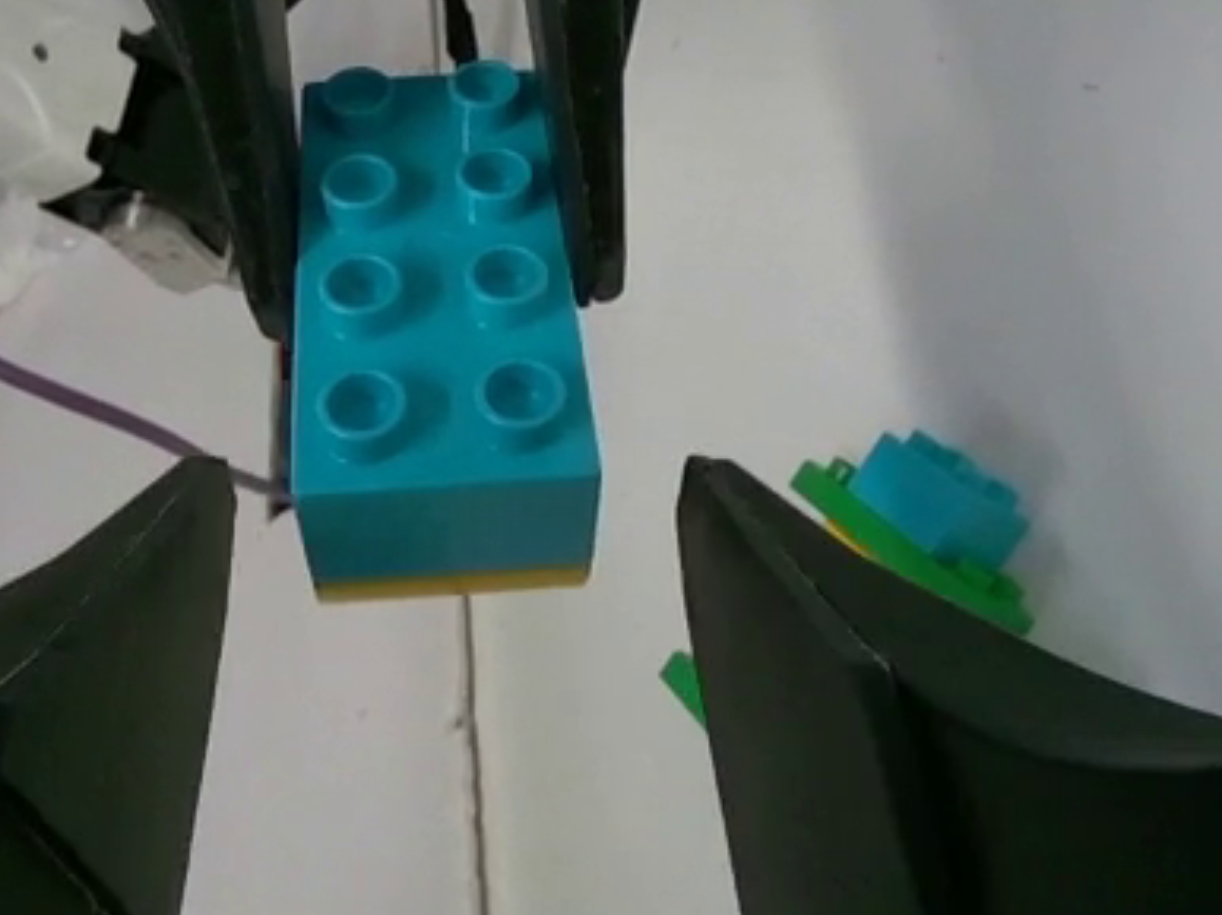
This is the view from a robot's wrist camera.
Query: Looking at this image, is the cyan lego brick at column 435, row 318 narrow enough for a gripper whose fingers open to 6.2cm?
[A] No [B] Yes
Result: B
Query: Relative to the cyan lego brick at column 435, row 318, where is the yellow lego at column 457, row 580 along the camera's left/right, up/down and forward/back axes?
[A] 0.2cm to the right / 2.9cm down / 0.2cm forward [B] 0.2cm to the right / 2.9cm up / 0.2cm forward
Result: A
